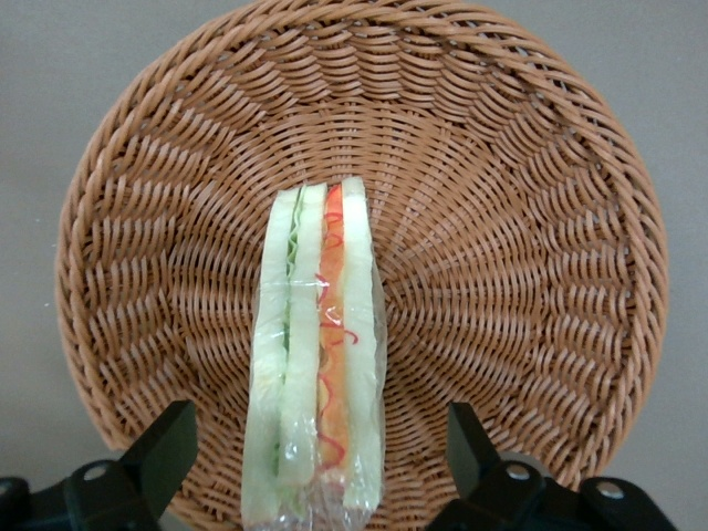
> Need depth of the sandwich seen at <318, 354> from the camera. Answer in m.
Its depth is about 0.163 meters.
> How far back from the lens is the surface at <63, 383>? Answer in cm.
27.8 centimeters or so.
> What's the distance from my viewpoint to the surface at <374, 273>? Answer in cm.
That's 19.1 centimeters.
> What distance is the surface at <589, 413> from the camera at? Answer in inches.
It's about 8.4 inches away.
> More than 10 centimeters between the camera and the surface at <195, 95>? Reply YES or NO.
YES
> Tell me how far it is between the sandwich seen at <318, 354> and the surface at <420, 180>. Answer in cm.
The distance is about 11.6 centimeters.
